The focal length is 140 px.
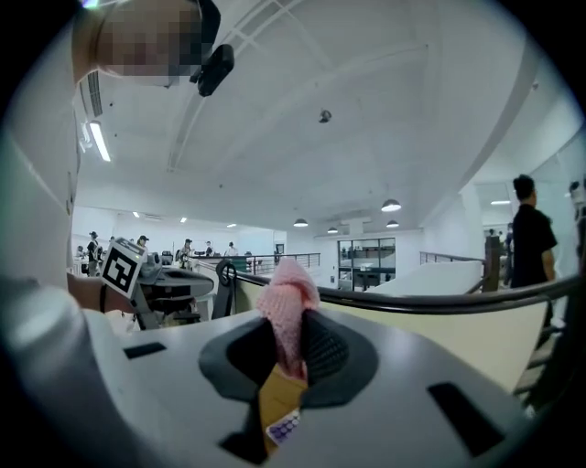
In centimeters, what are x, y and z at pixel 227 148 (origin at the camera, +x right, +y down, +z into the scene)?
(-159.8, -211.1, 276.8)

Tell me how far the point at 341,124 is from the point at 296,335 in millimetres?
3243

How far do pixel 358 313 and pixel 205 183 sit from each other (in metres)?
4.646

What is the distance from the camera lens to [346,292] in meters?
0.586

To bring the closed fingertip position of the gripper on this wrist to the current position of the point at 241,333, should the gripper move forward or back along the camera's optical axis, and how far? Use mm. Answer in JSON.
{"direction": "back", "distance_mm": 49}

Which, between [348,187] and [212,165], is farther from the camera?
[348,187]

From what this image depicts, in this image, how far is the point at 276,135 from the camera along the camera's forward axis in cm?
253.2

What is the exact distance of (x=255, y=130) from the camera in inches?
92.94

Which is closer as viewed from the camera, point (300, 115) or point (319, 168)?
point (300, 115)

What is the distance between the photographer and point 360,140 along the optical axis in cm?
249.1

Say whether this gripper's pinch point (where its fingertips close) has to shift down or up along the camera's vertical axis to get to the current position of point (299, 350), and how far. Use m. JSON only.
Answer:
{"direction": "down", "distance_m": 0.035}

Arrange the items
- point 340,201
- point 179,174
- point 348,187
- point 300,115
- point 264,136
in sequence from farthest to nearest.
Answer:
point 340,201 → point 348,187 → point 179,174 → point 264,136 → point 300,115

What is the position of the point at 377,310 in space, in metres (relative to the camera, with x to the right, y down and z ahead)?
(0.313, 0.278, 0.437)

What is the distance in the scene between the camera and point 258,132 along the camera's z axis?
241.4 cm

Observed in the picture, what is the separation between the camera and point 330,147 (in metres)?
2.817

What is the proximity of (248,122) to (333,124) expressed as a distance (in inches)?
65.58

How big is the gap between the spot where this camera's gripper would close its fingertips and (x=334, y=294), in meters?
0.569

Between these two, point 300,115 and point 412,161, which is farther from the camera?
point 412,161

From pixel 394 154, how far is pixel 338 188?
204.0 centimetres

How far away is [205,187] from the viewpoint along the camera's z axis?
360.2 cm

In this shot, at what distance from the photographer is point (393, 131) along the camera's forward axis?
207.6 cm

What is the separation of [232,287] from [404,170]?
4752 mm

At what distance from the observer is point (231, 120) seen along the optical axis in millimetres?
2053

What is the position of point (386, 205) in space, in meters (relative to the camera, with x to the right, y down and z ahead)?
(2.431, -0.833, 3.188)

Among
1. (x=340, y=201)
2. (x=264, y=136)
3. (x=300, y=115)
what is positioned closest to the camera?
(x=300, y=115)

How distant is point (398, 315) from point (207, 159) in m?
4.395

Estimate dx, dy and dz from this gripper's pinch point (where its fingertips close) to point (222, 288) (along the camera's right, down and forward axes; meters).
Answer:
(-0.526, 0.328, 0.805)
